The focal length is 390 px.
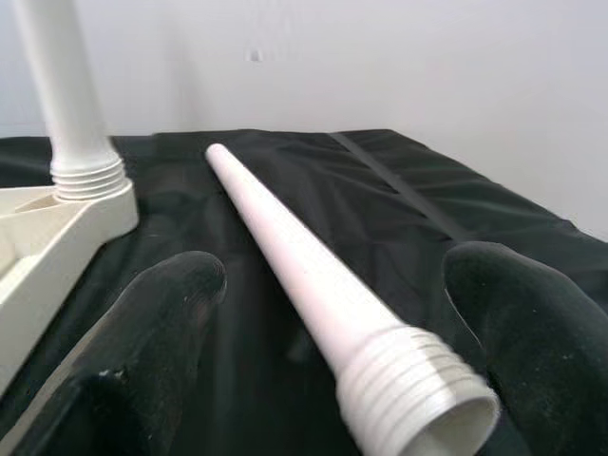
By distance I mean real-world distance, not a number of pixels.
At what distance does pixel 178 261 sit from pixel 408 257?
0.202 meters

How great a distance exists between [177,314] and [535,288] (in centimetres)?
6.7

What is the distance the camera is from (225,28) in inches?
18.76

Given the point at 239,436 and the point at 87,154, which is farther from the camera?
the point at 87,154

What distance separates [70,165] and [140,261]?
0.080 meters

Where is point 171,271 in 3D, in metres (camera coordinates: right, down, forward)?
(-0.028, 0.010, 0.080)

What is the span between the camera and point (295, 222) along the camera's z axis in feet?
0.765

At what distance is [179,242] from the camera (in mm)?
273

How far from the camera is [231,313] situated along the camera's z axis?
202 mm

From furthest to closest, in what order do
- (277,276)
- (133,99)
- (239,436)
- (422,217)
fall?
(133,99) > (422,217) > (277,276) > (239,436)

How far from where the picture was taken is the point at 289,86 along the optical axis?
51.3 cm

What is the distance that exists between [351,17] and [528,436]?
1.692 ft

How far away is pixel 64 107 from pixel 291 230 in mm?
172

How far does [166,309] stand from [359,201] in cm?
28.2

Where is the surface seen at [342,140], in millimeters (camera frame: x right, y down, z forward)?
(53, -114, 521)

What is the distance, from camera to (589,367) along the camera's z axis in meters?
0.058

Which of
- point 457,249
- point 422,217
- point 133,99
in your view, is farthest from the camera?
point 133,99

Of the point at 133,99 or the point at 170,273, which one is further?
the point at 133,99

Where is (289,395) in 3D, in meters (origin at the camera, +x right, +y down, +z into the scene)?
(-0.006, 0.070, 0.154)

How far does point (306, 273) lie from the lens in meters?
0.180

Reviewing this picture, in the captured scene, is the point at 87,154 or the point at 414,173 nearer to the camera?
the point at 87,154

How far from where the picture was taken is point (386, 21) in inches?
19.33

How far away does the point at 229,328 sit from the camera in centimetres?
19.1
